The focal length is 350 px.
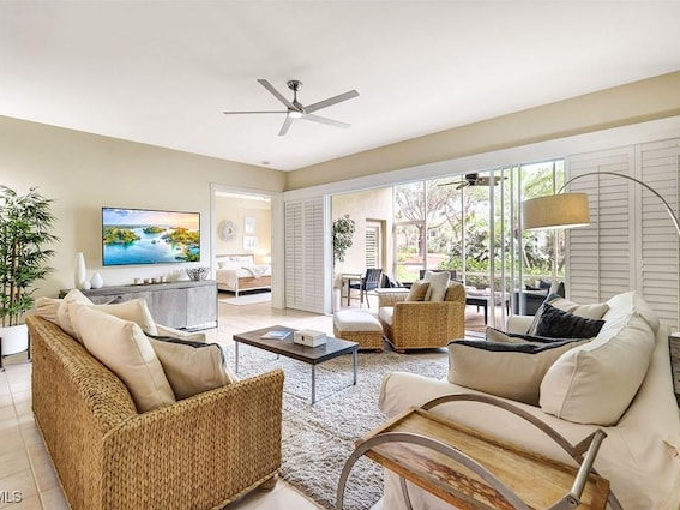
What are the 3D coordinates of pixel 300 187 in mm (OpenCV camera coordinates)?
(-753, -1257, 6541)

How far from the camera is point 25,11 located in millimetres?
2081

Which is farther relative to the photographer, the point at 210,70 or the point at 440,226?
the point at 440,226

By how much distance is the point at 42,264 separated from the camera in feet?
12.9

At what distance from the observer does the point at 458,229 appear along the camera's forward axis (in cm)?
840

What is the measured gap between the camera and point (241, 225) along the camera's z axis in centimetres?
1022

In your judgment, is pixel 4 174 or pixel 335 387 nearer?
pixel 335 387

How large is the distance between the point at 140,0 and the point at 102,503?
8.37ft

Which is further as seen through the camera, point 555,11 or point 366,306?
point 366,306

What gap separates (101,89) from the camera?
3.13m

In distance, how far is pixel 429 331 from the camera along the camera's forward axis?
13.0 feet

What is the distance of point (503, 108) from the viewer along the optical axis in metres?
3.91

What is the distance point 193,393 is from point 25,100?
12.2 ft

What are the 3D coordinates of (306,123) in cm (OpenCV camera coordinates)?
(-41, -157, 415)

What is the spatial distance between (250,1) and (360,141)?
3002 millimetres

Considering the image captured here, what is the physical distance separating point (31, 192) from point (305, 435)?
4.13m

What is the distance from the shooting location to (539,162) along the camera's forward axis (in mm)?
3947

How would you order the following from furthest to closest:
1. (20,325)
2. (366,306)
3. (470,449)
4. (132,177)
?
1. (366,306)
2. (132,177)
3. (20,325)
4. (470,449)

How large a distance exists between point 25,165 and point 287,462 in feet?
14.4

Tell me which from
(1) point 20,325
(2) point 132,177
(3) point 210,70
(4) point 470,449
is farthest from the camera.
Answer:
(2) point 132,177

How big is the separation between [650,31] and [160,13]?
11.0 ft

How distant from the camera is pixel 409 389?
4.69ft

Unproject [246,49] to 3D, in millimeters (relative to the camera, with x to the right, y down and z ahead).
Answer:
(-702, -1530, 2583)
